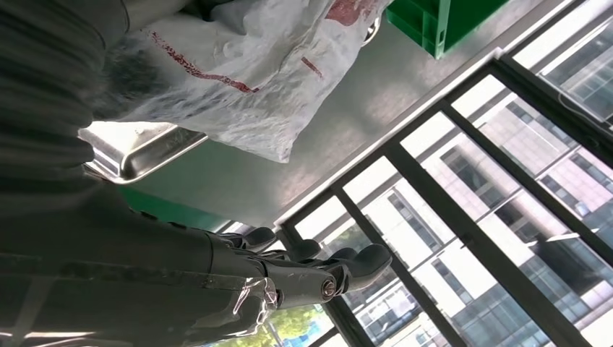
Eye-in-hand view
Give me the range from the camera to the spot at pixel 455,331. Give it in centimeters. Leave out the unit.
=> 262.0
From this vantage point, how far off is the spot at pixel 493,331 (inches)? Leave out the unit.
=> 100.4
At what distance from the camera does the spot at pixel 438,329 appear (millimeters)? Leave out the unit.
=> 2662
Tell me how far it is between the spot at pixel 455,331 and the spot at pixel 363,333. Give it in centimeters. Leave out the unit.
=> 77.2
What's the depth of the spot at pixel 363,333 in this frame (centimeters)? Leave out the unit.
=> 275.6
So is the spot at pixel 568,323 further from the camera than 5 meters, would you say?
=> No.
